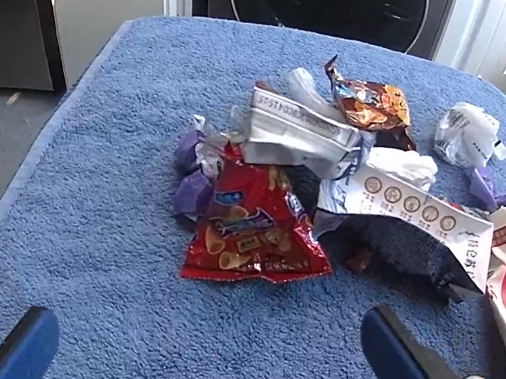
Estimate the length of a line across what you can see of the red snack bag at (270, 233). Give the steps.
Real span ≈ 6.9 cm
Edges: (207, 210), (323, 252)
Apparent span = √((323 - 207)² + (252 - 210)²) = 123 px
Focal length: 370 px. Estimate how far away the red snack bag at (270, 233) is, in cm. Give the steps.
Distance = focal length × real span / apparent span = 370 × 6.9 / 123 = 20.8 cm
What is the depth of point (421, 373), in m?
0.071
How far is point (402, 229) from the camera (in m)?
0.193
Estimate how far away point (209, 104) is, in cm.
32.7
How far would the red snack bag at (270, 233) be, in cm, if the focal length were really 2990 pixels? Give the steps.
Distance = focal length × real span / apparent span = 2990 × 6.9 / 123 = 167.7 cm
